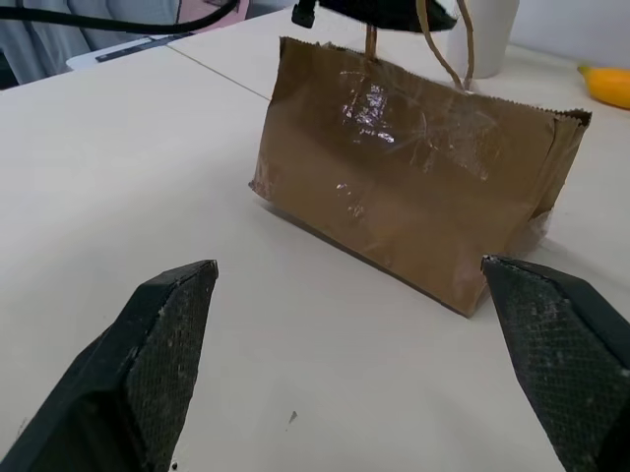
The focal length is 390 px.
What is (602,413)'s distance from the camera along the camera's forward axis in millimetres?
60

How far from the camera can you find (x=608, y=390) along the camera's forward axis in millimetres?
60

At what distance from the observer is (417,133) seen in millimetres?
257

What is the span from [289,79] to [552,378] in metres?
0.28

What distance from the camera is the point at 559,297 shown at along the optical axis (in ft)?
0.23

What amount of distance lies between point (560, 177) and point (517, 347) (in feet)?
0.62

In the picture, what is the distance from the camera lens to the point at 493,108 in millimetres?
229

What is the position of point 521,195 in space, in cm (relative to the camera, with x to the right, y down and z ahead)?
(12.5, -2.5, 23.0)

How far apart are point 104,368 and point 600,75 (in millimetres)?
616

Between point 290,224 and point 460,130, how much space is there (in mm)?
157

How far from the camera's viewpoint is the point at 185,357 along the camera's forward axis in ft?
0.26

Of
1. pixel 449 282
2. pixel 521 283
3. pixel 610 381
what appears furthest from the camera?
pixel 449 282

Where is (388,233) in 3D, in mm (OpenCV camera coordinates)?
(55, -3, 279)

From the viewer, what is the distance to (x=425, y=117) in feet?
0.83

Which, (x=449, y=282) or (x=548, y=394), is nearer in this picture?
(x=548, y=394)

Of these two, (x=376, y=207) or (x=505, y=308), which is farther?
(x=376, y=207)

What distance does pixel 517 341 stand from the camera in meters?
0.09

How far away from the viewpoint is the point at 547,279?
3.03 inches

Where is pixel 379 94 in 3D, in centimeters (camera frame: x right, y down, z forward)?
(4.8, -9.9, 26.9)

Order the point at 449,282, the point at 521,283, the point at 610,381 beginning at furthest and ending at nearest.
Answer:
the point at 449,282
the point at 521,283
the point at 610,381

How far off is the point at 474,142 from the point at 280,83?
15.8 cm

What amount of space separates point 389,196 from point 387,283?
6.5 cm

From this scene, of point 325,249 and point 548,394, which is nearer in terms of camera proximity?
point 548,394
